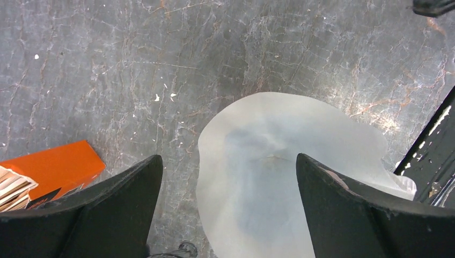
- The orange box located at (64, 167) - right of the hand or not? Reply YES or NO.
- NO
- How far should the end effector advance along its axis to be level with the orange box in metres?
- Around 0.071 m forward.
